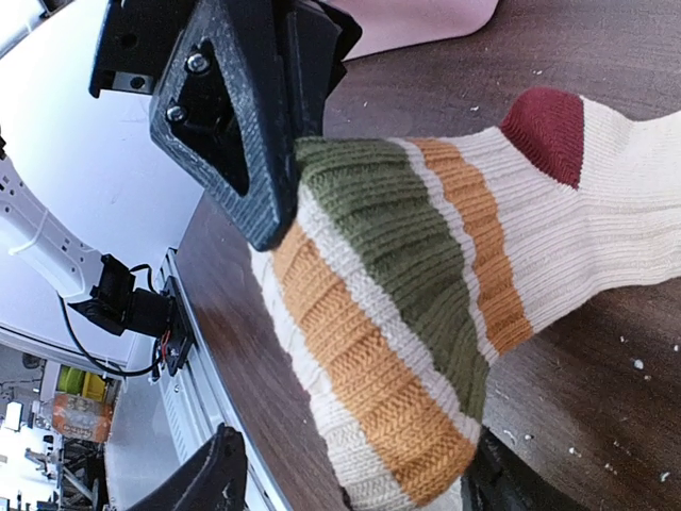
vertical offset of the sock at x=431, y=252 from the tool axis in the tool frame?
Up: 5.4 cm
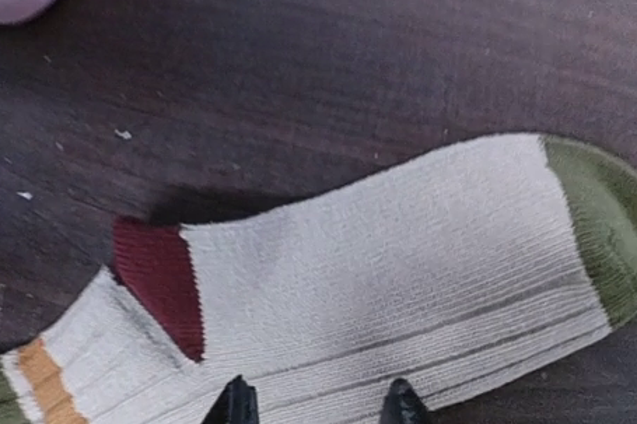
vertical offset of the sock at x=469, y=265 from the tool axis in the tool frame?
Up: 0.4 cm
